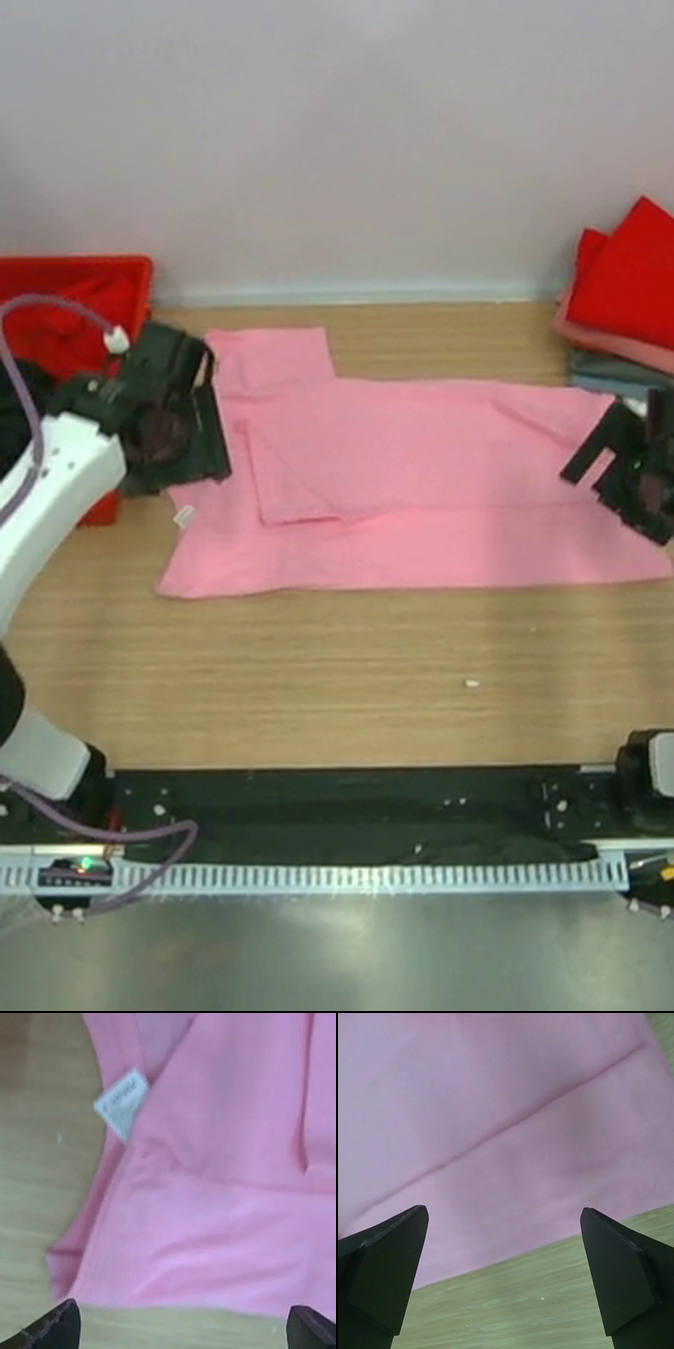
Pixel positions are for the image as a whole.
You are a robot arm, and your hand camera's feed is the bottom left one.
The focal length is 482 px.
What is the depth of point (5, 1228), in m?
0.283
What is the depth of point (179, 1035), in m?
0.254
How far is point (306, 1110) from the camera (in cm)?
27.3
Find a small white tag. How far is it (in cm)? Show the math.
Location: (124, 1102)
Opposite edges: (106, 1124), (148, 1089)
Apparent size = sqrt((148 - 106)^2 + (1124 - 1089)^2) = 55 px
Actual size ≈ 3.0 cm
Depth = focal length * actual size / apparent size = 482 * 3.0 / 55 = 26.3 cm
